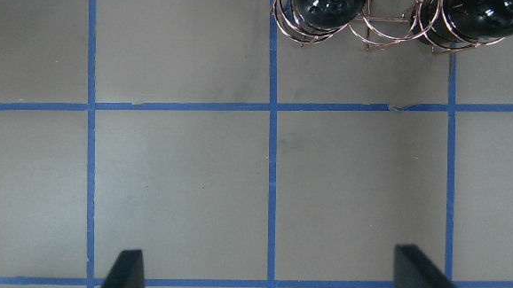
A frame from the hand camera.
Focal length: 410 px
Operator: Which way and how far, horizontally and vertically, to line the fingers up with the bottle at (480, 0)?
A: left: 22 cm, then up: 14 cm
B: right: 22 cm, then down: 14 cm
C: right: 22 cm, then up: 14 cm
D: left: 22 cm, then down: 14 cm
Robot: C
Operator: Going 10 cm along the direction the fingers point: short of the bottle at (480, 0) still?
A: Yes
B: No
Robot: A
